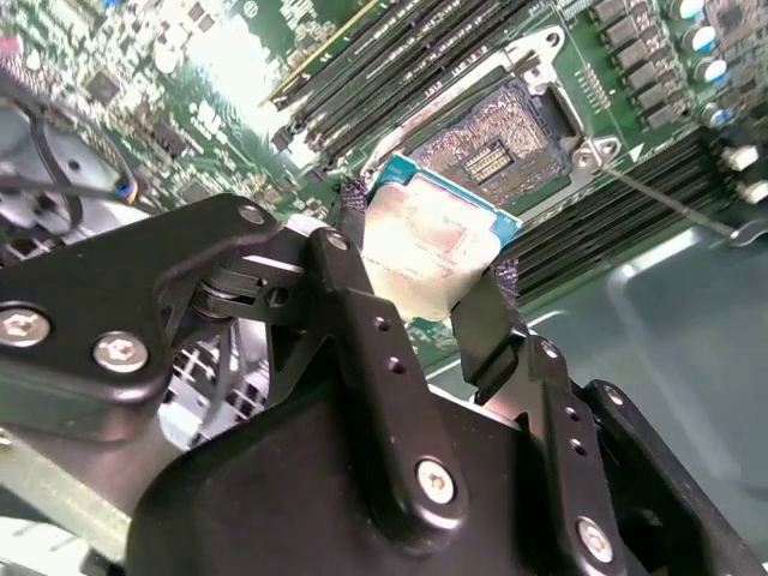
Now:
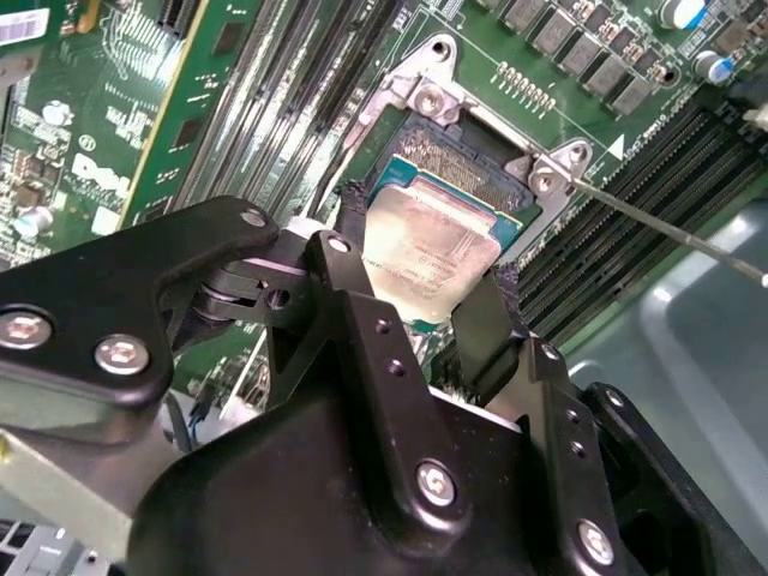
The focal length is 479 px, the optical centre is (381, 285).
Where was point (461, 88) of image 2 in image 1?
[554, 71]
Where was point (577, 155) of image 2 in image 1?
[608, 149]
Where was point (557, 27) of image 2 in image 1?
[636, 50]
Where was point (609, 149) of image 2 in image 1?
[630, 151]
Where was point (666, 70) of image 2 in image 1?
[685, 107]
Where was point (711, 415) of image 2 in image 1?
[649, 349]
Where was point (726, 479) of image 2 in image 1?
[653, 385]
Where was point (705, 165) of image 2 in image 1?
[685, 182]
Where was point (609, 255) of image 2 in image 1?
[604, 229]
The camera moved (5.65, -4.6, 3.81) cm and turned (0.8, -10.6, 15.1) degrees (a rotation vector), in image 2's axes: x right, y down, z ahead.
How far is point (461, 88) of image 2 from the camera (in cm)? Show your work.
Same point in image 1: (554, 71)
Lens distortion: small
With the camera's turn undone = (554, 71) rotated by (-0.8, 10.6, -15.1) degrees = (592, 10)
Parallax in x = 592 - 461 = 131 px
Pixels from centre = 592 - 381 = 211 px
Depth = (focal length * move right - pixels from centre * move ahead) / parallax = (479 * 5.65 - 211 * 3.81) / 131 = (2706.35 - 803.91) / 131 = 1902.44 / 131 = 14.5 cm
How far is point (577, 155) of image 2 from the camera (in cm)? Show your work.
Same point in image 1: (608, 149)
Lens distortion: small
With the camera's turn undone = (608, 149) rotated by (-0.8, 10.6, -15.1) degrees = (676, 70)
Parallax in x = 676 - 577 = 99 px
Pixels from centre = 676 - 381 = 295 px
Depth = (focal length * move right - pixels from centre * move ahead) / parallax = (479 * 5.65 - 295 * 3.81) / 99 = (2706.35 - 1123.95) / 99 = 1582.4 / 99 = 16.0 cm
